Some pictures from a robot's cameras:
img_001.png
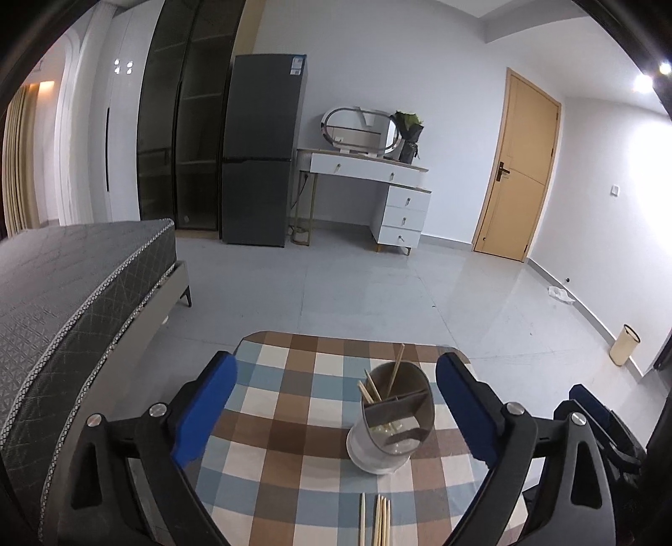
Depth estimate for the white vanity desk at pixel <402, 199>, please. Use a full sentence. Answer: The distance between the lens and the white vanity desk at pixel <402, 199> is 1.80 metres.
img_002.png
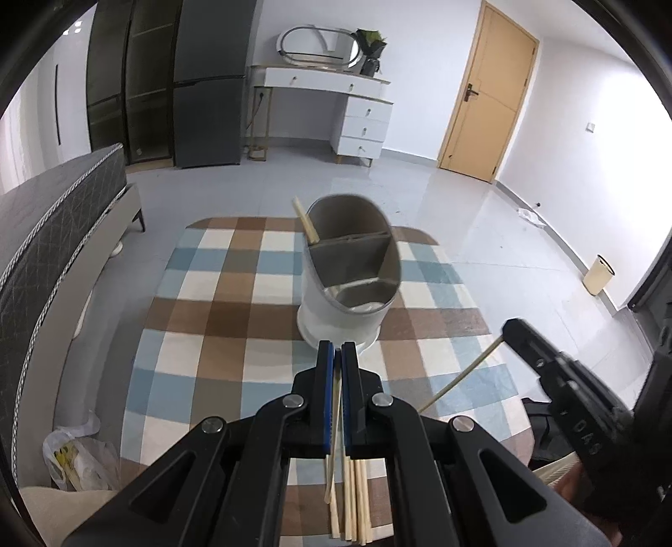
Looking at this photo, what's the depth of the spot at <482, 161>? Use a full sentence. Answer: In this image, the depth of the spot at <482, 161> is roughly 2.43 metres.
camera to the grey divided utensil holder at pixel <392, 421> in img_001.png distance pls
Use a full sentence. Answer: The depth of the grey divided utensil holder at pixel <392, 421> in img_001.png is 0.36 metres.
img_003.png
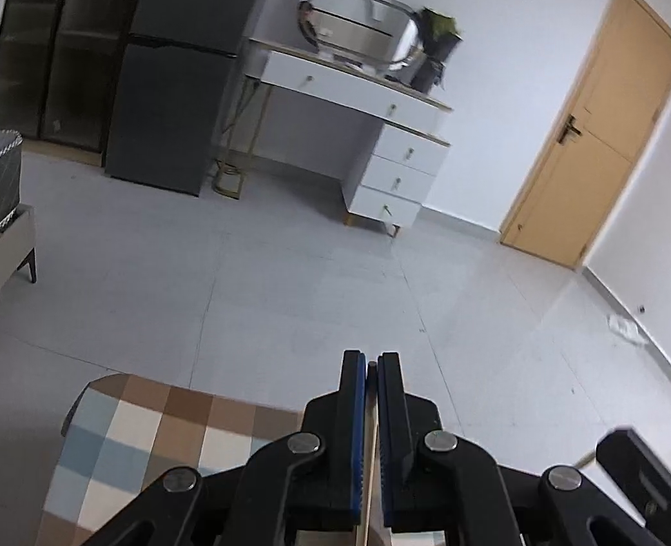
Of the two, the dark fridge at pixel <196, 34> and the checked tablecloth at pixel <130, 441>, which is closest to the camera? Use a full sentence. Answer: Between the checked tablecloth at pixel <130, 441> and the dark fridge at pixel <196, 34>, the nearer to the camera turns out to be the checked tablecloth.
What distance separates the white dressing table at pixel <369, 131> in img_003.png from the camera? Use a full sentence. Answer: The camera sees the white dressing table at pixel <369, 131> in img_003.png at a depth of 1.88 metres.
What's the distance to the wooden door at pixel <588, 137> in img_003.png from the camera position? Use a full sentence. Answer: The wooden door at pixel <588, 137> in img_003.png is at a depth of 2.24 metres.
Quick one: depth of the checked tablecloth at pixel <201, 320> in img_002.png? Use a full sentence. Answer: Along the camera's viewing axis, the checked tablecloth at pixel <201, 320> in img_002.png is 0.34 metres out.
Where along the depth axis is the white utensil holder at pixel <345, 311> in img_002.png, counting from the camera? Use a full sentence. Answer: Measured from the camera, the white utensil holder at pixel <345, 311> in img_002.png is 0.26 metres away.
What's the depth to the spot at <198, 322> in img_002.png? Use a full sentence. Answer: Along the camera's viewing axis, the spot at <198, 322> in img_002.png is 0.34 metres out.
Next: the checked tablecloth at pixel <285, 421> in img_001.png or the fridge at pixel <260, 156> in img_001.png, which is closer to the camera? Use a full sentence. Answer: Measured from the camera, the closer of the checked tablecloth at pixel <285, 421> in img_001.png and the fridge at pixel <260, 156> in img_001.png is the checked tablecloth.
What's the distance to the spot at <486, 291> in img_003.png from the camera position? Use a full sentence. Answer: The camera is separated from the spot at <486, 291> in img_003.png by 1.96 metres.
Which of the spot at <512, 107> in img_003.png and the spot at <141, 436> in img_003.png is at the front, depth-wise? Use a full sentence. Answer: The spot at <512, 107> in img_003.png and the spot at <141, 436> in img_003.png differ in depth, and the closer of them is the spot at <141, 436> in img_003.png.
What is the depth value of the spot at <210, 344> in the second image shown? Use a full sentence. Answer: The estimated depth of the spot at <210, 344> in the second image shown from the camera is 0.32 metres.
